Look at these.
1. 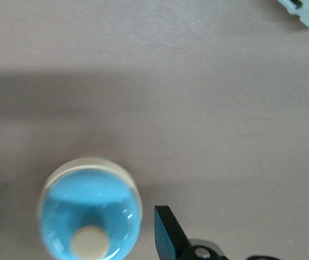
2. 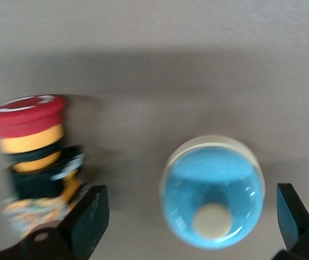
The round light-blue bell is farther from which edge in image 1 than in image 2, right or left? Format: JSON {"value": "right"}
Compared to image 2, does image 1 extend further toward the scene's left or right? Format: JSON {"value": "right"}
